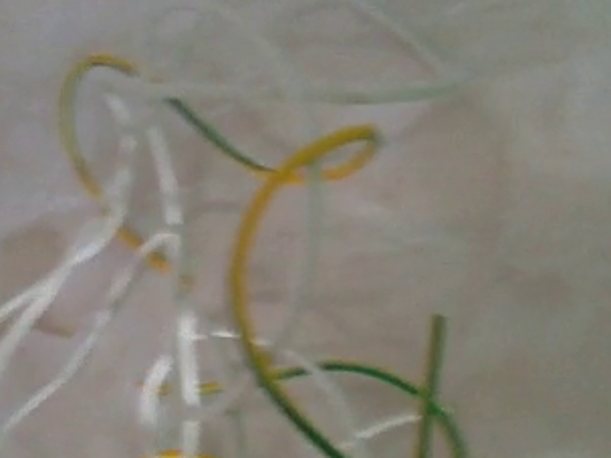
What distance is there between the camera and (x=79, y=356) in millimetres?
163

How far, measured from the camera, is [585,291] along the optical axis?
0.116 m

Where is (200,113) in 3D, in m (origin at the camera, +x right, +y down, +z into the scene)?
(-0.021, -0.023, 0.162)

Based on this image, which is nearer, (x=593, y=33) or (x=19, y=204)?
(x=593, y=33)

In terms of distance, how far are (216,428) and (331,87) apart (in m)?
0.065

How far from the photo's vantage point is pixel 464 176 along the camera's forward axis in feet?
0.427

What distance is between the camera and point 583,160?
12.1 cm

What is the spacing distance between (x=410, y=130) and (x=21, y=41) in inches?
4.29

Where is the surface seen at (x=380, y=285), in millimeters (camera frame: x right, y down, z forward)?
(12, 10, 133)

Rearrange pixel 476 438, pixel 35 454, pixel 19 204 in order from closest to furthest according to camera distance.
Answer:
pixel 476 438 → pixel 35 454 → pixel 19 204

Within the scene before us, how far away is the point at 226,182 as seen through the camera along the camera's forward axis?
0.507 feet

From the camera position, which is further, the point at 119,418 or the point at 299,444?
the point at 119,418

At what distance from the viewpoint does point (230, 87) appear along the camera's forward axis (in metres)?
0.160

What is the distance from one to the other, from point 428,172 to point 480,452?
0.152 ft

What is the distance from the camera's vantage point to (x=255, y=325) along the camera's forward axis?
143 millimetres

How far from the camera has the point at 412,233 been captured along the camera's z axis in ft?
0.434

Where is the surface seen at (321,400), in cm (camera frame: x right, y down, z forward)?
(0.3, 2.9, 13.3)

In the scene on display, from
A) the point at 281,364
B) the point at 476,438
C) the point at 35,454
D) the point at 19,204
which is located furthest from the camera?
the point at 19,204

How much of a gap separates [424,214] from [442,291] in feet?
0.044

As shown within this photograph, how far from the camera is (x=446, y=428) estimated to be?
0.396 feet

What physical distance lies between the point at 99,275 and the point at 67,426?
3.2cm
